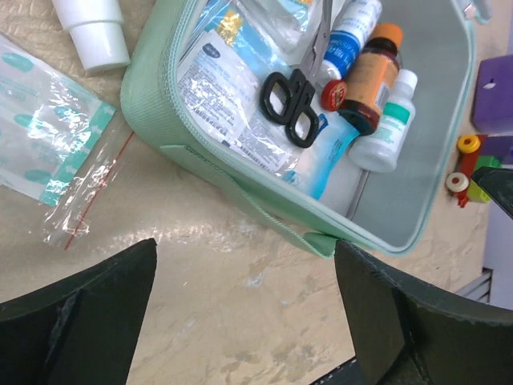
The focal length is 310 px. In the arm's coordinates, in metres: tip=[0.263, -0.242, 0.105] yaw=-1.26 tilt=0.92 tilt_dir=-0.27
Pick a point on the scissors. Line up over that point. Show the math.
Scissors: pixel (298, 88)
Going straight down, the gripper lands at: (172, 216)
Error right in the picture ≈ 0.080 m
Error up in the picture ≈ 0.091 m
Picture right, in the arm's axes = (cos(yaw), sin(yaw)) = (cos(-1.26), sin(-1.26)) = (0.306, -0.952)
Picture up, in the arm's axes = (-sin(yaw), cos(yaw)) = (0.952, 0.306)
Move = error right × picture right + error up × picture up = 0.080 × (0.306, -0.952) + 0.091 × (0.952, 0.306) = (0.111, -0.048) m
Goal = tip + move = (0.263, -0.242) + (0.111, -0.048) = (0.374, -0.290) m
Length of the move = √(0.111² + (-0.048)²) = 0.121 m
Already lined up (within 0.02 m)? 0.121 ≥ 0.02, so no
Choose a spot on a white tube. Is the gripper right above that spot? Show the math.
White tube: pixel (93, 22)
Going straight down, the gripper lands at: (172, 216)
Error right in the picture ≈ -0.050 m
Error up in the picture ≈ 0.110 m
Picture right, in the arm's axes = (cos(yaw), sin(yaw)) = (cos(-1.26), sin(-1.26)) = (0.306, -0.952)
Picture up, in the arm's axes = (-sin(yaw), cos(yaw)) = (0.952, 0.306)
Move = error right × picture right + error up × picture up = -0.050 × (0.306, -0.952) + 0.110 × (0.952, 0.306) = (0.089, 0.081) m
Goal = tip + move = (0.263, -0.242) + (0.089, 0.081) = (0.352, -0.161) m
Length of the move = √(0.089² + 0.081²) = 0.120 m
Lined up (within 0.02 m)? 0.120 ≥ 0.02, so no
